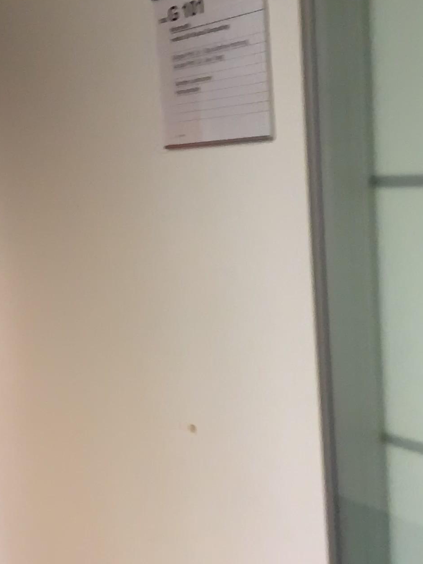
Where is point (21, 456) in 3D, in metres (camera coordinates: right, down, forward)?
(-0.41, 0.37, 1.58)

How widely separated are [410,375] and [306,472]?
0.19 meters

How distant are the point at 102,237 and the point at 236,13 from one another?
467 mm

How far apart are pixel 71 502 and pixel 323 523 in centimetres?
66

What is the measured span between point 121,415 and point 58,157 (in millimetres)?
469

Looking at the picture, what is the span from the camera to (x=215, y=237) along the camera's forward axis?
101 cm

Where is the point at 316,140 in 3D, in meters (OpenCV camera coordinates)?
(0.13, -0.17, 0.86)

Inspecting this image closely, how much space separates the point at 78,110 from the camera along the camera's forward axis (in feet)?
3.96

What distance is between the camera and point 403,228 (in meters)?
0.91

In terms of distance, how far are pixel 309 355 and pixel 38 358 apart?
0.71 m

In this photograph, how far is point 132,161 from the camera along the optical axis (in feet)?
3.68

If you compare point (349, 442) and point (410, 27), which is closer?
point (410, 27)

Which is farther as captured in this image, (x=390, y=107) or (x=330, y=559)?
(x=330, y=559)

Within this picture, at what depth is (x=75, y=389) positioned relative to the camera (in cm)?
136

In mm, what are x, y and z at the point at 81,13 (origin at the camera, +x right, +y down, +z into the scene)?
(-212, -438, 1151)

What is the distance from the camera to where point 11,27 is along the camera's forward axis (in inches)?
51.9

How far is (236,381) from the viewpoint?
3.39ft

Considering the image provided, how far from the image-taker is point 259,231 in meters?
0.95

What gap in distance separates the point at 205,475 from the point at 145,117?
56cm

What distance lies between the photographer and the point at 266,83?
0.89 meters
